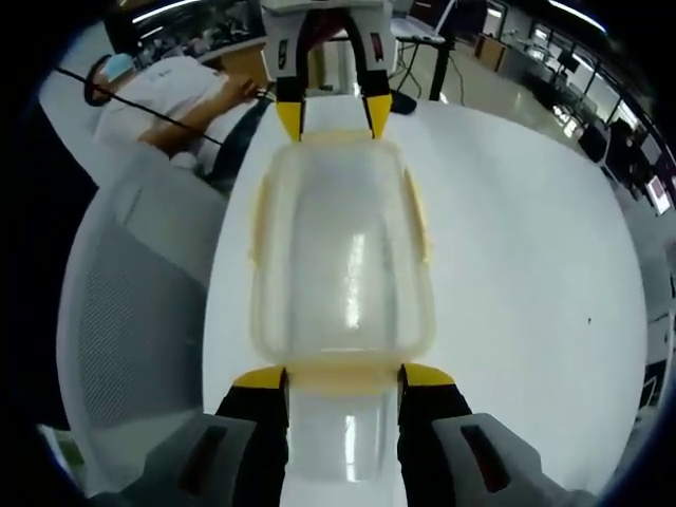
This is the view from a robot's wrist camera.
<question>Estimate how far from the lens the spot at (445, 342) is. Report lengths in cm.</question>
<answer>21 centimeters</answer>
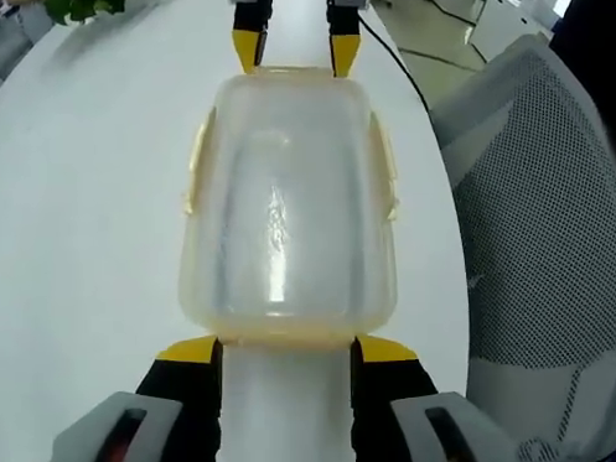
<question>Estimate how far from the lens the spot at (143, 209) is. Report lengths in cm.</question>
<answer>20 centimeters</answer>
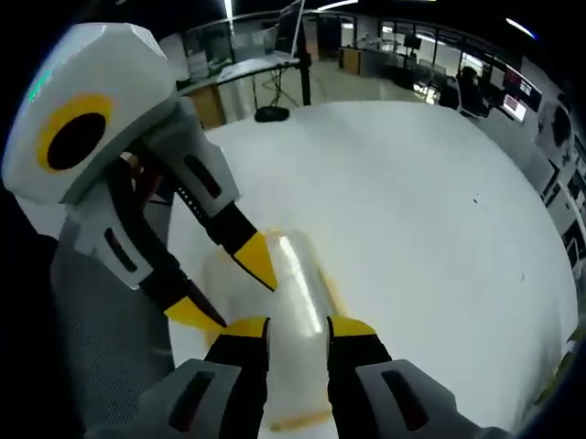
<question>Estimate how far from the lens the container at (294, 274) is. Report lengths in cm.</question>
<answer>24 centimeters</answer>
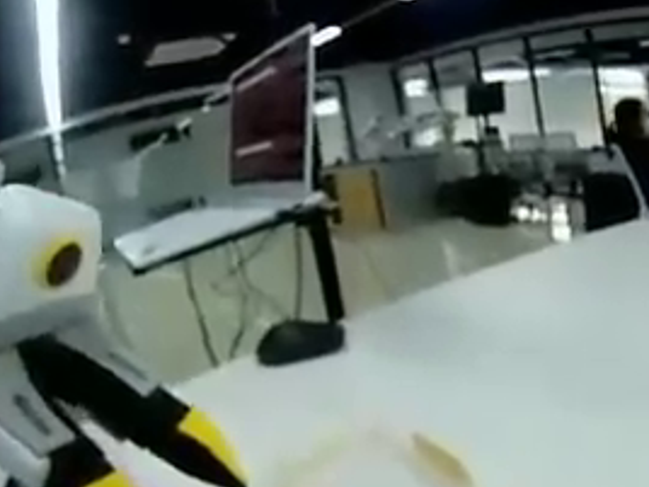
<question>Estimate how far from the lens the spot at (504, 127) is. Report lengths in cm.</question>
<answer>523 centimeters</answer>
